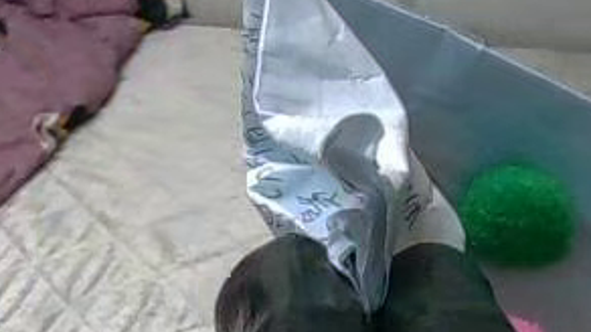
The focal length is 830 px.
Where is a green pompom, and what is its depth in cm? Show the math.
Position in the image: (519, 213)
Edges: (517, 167), (517, 266)
Apparent size = 266 - 167 = 99 px
True size ~ 1.7 cm
Depth = focal length * true size / apparent size = 830 * 1.7 / 99 = 14.3 cm
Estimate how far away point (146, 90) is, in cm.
119.0
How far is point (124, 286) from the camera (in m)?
0.778
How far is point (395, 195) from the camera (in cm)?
9.1
